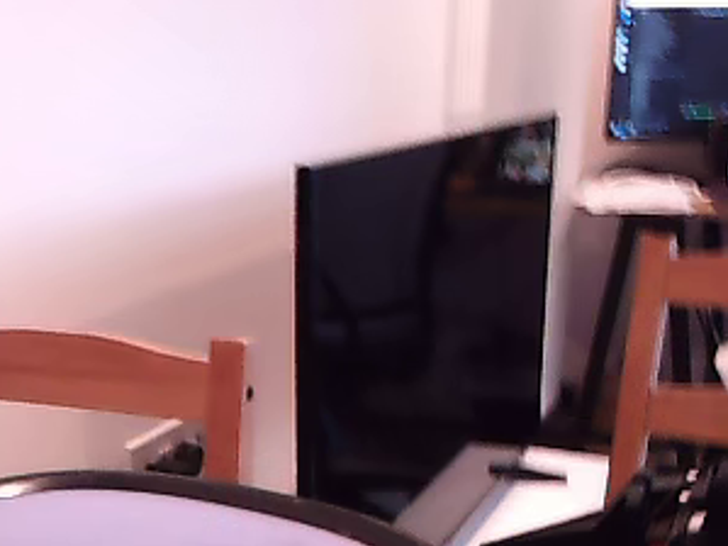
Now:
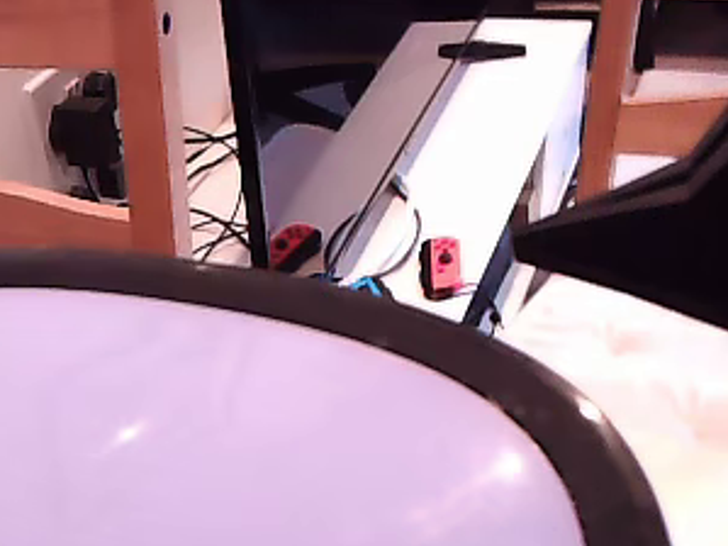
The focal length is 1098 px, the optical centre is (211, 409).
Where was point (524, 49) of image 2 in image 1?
[565, 478]
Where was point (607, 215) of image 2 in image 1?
[543, 536]
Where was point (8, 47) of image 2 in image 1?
[128, 398]
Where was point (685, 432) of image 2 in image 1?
out of view
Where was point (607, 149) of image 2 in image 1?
out of view
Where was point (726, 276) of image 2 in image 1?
out of view
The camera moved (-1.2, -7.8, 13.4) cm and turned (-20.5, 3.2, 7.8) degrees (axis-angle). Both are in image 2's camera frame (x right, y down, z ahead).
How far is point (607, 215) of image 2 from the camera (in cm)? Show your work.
Same point in image 1: (543, 536)
Lens distortion: small
Without the rotation = (543, 536) rotated by (20.5, -3.2, -7.8) degrees = (473, 96)
Shift in x = 473 − 607 = -134 px
Pixels from centre = 473 − 211 = 262 px
Depth = (focal length × move right − pixels from centre × move ahead) ÷ shift = (1098 × (-1.2) − 262 × 13.4) ÷ (-134) = (-1317.6 − 3510.8) ÷ (-134) = -4828.4 ÷ (-134) = 36.0 cm
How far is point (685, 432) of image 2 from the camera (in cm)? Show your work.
Same point in image 1: out of view, so can't triangulate
Estimated depth ≈ 83.7 cm
